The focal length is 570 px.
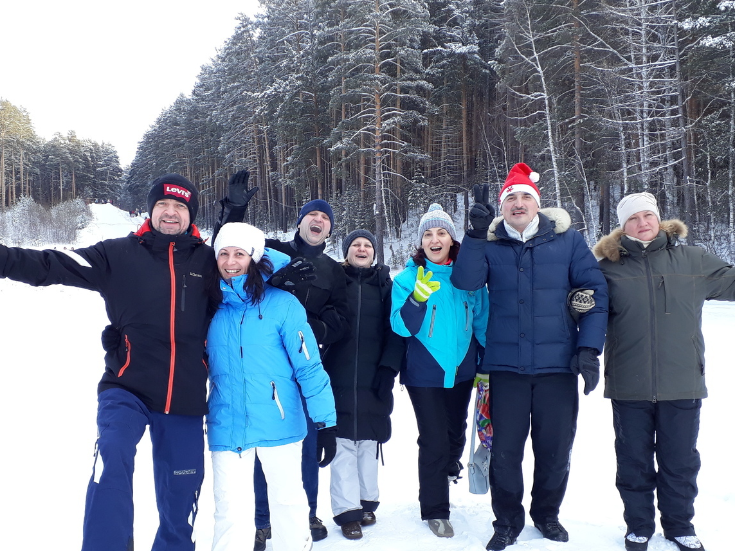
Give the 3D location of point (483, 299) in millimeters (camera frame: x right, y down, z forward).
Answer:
(785, 166, 3936)

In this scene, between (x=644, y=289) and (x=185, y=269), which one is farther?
(x=644, y=289)

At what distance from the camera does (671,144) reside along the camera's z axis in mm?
22085

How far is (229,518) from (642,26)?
20.5 meters

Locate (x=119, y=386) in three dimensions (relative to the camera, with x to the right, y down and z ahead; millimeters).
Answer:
(-1233, 553, 2710)

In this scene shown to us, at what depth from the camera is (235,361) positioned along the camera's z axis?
114 inches

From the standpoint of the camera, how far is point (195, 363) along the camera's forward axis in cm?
281

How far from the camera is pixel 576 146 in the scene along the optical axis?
66.6ft

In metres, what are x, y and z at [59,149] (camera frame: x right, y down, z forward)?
(-38.30, -15.66, 68.29)

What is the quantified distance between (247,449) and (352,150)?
72.0ft

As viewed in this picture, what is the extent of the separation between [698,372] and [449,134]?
27.9m

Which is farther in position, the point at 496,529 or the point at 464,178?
the point at 464,178

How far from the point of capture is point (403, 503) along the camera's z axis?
435 centimetres

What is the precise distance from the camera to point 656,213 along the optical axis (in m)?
3.67

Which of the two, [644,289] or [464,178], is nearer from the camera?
[644,289]

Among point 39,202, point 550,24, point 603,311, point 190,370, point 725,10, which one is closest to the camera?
point 190,370

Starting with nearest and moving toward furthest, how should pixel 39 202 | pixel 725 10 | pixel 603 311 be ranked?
pixel 603 311 → pixel 725 10 → pixel 39 202

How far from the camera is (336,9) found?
2706cm

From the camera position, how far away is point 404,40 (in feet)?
79.5

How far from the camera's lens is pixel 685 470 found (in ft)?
11.4

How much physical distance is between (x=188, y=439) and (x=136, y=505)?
1.93 meters

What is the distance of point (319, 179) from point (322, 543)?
2757 centimetres

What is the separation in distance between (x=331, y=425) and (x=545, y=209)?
2049mm
